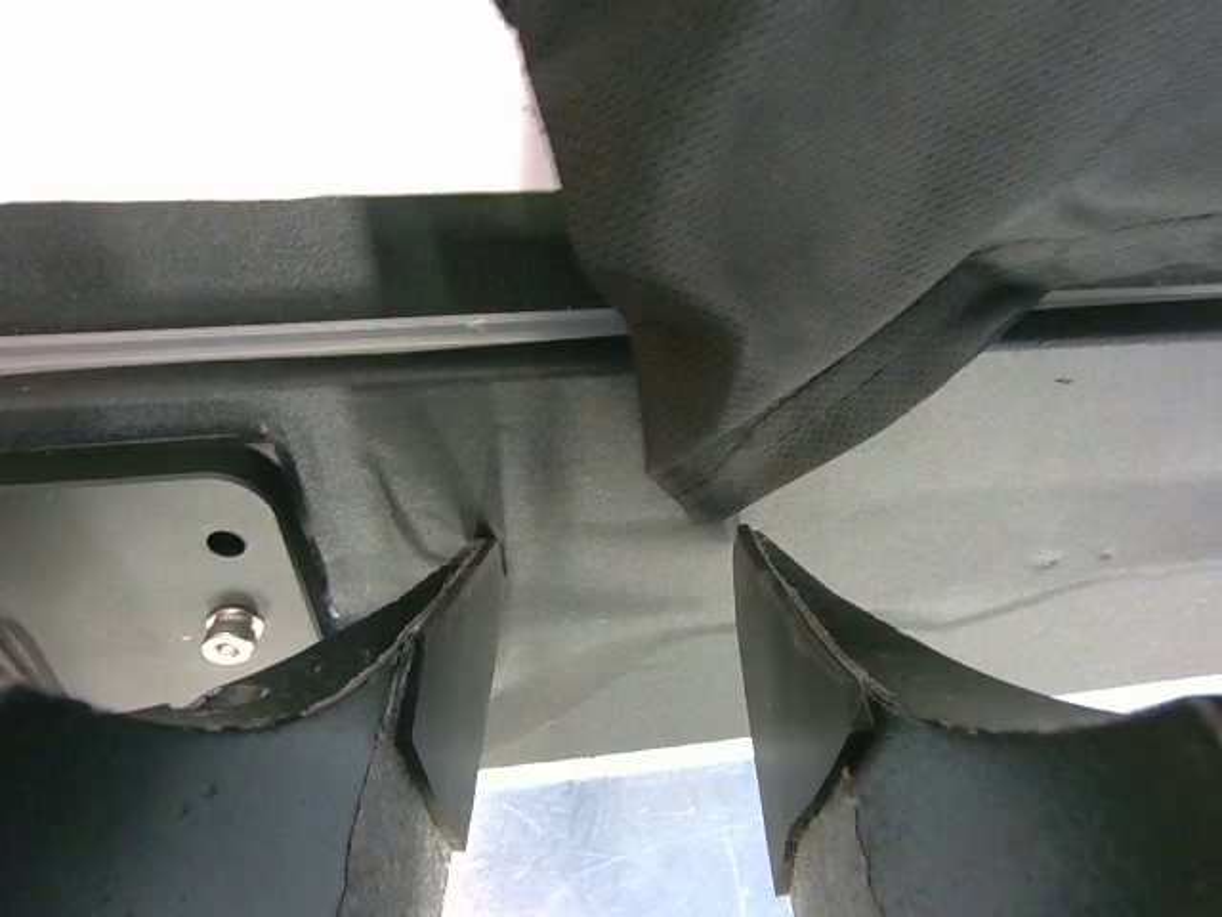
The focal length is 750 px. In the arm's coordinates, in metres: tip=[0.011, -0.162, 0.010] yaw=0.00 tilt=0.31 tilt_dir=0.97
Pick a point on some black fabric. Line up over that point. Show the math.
Black fabric: at (791, 172)
Going straight down, the gripper lands at: (609, 540)
Offset right in the image: about 0.026 m
Offset up in the image: about 0.073 m
Image right, in the arm's axes = (cos(yaw), sin(yaw)) = (cos(0.00), sin(0.00)) = (1.000, 0.000)
Image up, in the arm's axes = (-sin(yaw), cos(yaw)) = (0.000, 1.000)
Move = offset right * image right + offset up * image up = 0.026 * (1.000, 0.000) + 0.073 * (0.000, 1.000) = (0.026, 0.073) m
Goal = tip + move = (0.011, -0.162) + (0.026, 0.073) = (0.037, -0.089) m
Distance to move = sqrt(0.026^2 + 0.073^2) = 0.077 m
Lined up to begin with (within 0.02 m)? 0.077 >= 0.02, so no
